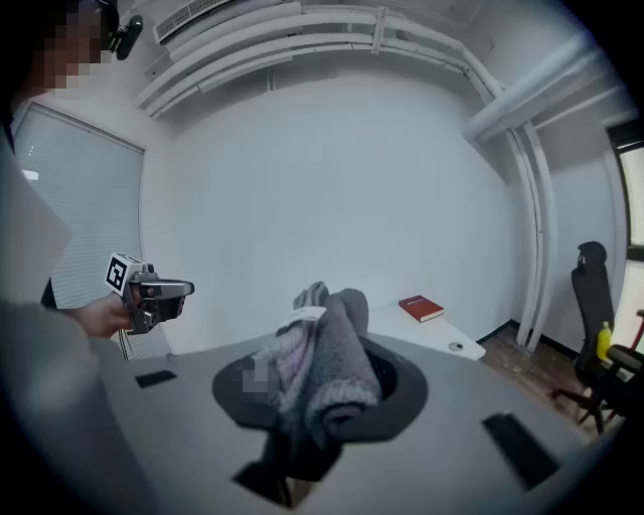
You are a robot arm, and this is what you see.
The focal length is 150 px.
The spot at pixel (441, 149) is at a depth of 87.3 centimeters.
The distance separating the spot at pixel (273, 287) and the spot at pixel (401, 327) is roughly 81.6 centimeters.
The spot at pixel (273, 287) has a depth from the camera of 97.5 centimeters.
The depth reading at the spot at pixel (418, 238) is 93.3 centimeters.
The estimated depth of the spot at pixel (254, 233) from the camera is 95.2 centimeters.
